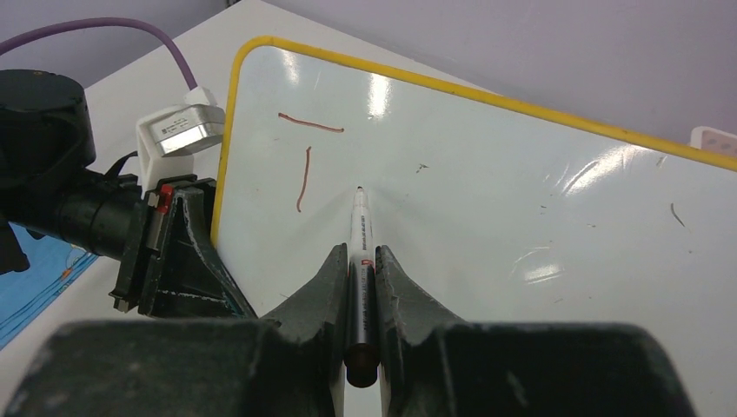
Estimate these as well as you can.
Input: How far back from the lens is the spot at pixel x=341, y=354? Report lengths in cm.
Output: 9.2 cm
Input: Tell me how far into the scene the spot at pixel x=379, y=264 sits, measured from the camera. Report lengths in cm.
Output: 12.2 cm
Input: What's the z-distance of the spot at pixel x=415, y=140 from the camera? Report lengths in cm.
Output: 21.6 cm
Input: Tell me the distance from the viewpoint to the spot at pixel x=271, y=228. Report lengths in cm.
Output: 26.9 cm
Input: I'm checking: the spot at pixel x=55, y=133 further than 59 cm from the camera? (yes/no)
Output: no
